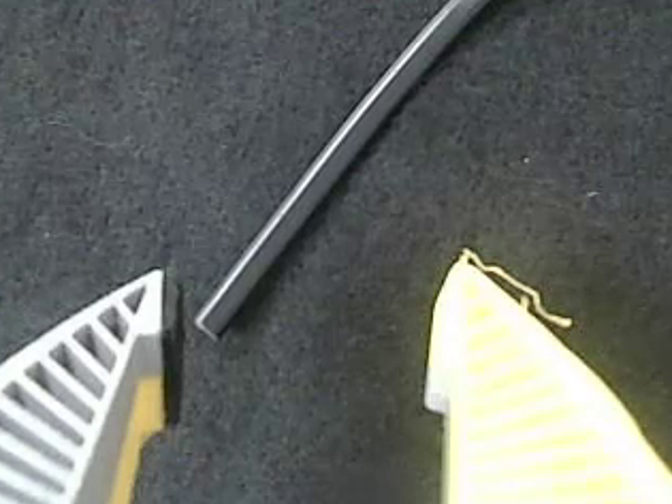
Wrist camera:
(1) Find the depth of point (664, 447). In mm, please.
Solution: The depth of point (664, 447) is 144 millimeters.
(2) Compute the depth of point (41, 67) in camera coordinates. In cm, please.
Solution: The depth of point (41, 67) is 17.3 centimeters.
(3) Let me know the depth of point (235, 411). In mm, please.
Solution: The camera is separated from point (235, 411) by 155 millimeters.
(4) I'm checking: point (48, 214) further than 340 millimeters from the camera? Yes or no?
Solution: no
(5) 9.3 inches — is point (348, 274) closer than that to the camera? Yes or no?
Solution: yes
